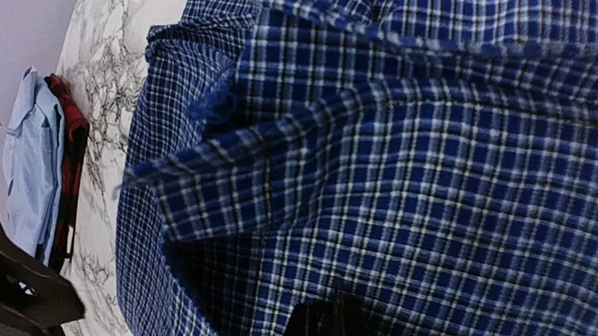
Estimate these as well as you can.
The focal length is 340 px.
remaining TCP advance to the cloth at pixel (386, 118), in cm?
3.2
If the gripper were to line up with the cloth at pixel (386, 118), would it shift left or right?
right
